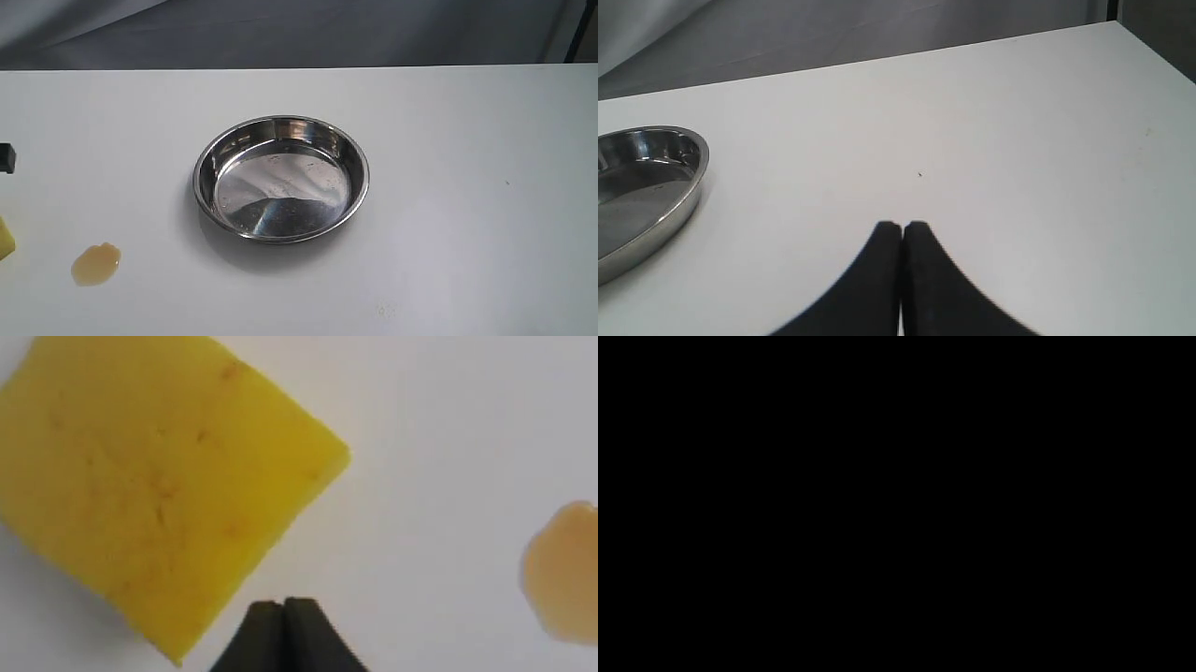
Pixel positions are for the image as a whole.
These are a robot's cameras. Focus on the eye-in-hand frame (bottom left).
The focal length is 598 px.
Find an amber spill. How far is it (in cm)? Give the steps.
Location: (594, 572)
Endpoints: (595, 506), (595, 645)
Span in the image = 645 - 506 = 139 px
Physical span ~ 5.5 cm
Distance = focal length * physical span / span in the image = 598 * 5.5 / 139 = 23.7 cm
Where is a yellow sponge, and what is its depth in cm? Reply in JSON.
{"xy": [147, 468], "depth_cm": 20.9}
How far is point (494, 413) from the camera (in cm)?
24.4
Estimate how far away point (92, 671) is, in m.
0.279
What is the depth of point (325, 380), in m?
0.257
